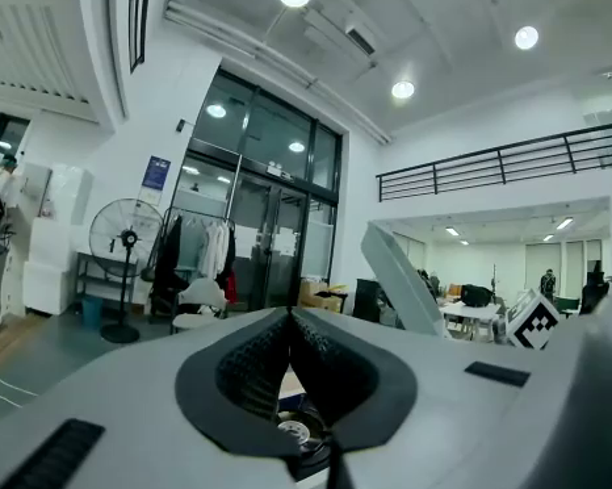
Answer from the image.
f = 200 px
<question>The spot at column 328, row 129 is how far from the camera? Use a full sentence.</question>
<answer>In camera coordinates, the spot at column 328, row 129 has a depth of 5.11 m.</answer>
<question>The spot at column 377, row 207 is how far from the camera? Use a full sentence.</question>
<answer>In camera coordinates, the spot at column 377, row 207 has a depth of 5.92 m.</answer>
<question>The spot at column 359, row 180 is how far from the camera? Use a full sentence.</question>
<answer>In camera coordinates, the spot at column 359, row 180 has a depth of 5.44 m.</answer>
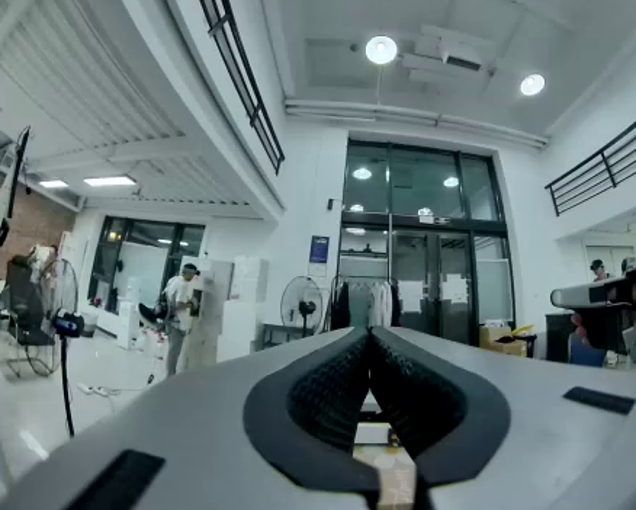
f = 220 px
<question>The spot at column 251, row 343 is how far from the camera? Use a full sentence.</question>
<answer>In camera coordinates, the spot at column 251, row 343 has a depth of 3.22 m.</answer>
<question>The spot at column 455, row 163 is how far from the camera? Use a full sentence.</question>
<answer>In camera coordinates, the spot at column 455, row 163 has a depth of 4.42 m.</answer>
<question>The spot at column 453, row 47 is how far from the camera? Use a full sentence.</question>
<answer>In camera coordinates, the spot at column 453, row 47 has a depth of 2.36 m.</answer>
